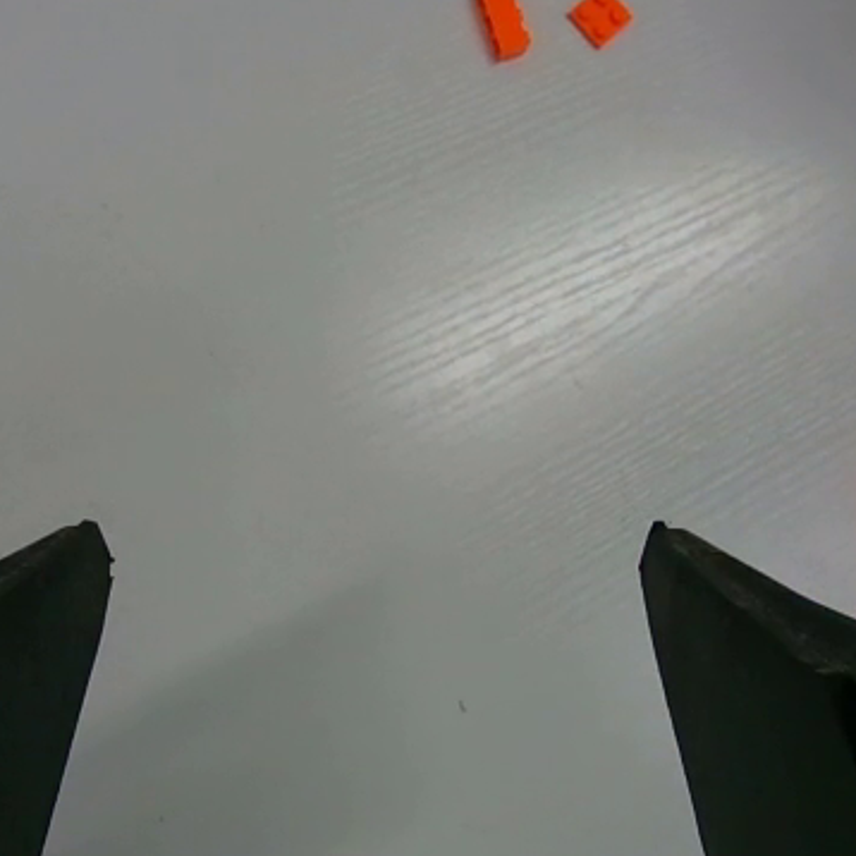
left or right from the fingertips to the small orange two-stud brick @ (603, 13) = Right.
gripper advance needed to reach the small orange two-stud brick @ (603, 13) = 22.8 centimeters.
